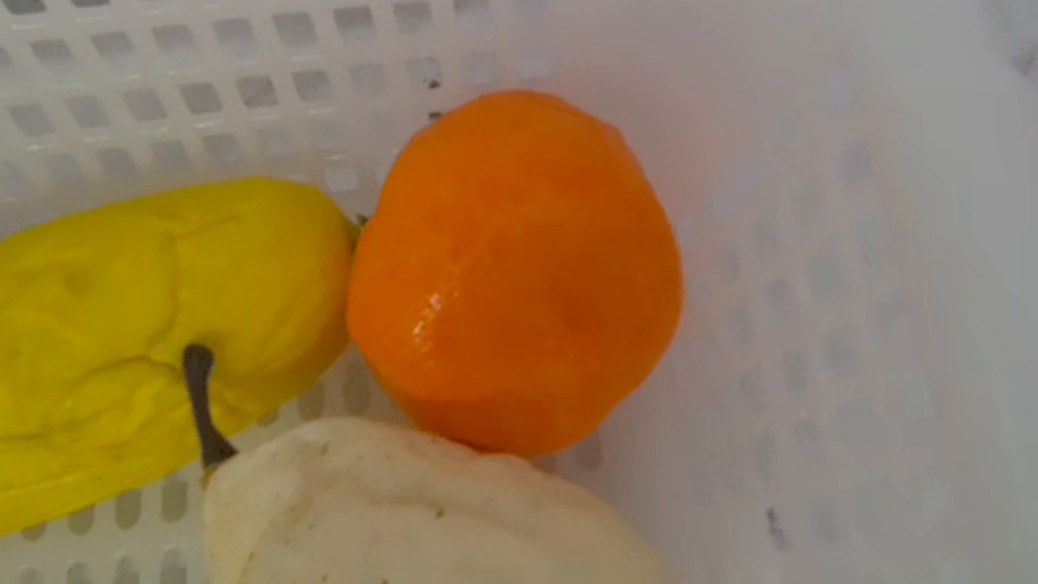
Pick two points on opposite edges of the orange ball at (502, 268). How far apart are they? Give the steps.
Actual span: about 5.6 cm
Edge pixels: (379, 207), (666, 351)
Apparent span = sqrt((666 - 379)^2 + (351 - 207)^2) = 321 px
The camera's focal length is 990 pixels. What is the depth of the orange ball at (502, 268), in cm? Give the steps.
Depth = focal length * actual span / apparent span = 990 * 5.6 / 321 = 17.3 cm
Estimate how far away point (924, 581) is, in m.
0.122
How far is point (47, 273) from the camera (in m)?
0.168
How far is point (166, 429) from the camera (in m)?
0.173
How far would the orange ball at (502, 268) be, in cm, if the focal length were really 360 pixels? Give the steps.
Depth = focal length * actual span / apparent span = 360 * 5.6 / 321 = 6.3 cm
